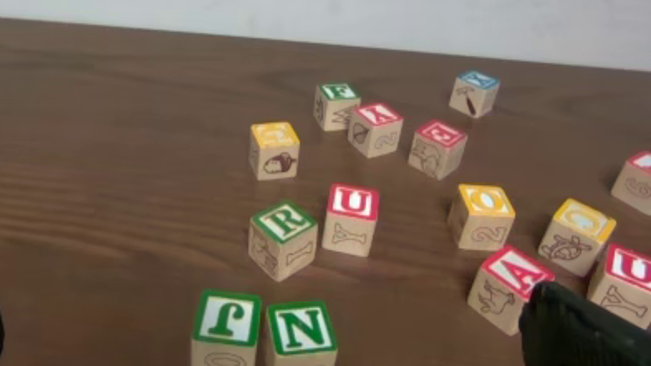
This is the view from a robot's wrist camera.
### Along the gripper's pointing direction, how far is the fingertip plane from the red-faced cube at 350,222 (cm)?
Estimated 19 centimeters.

### Could you work out how far sideways the hand must move to line up with the red-faced cube at 350,222 (cm)?
It comes to 6 centimeters to the right.

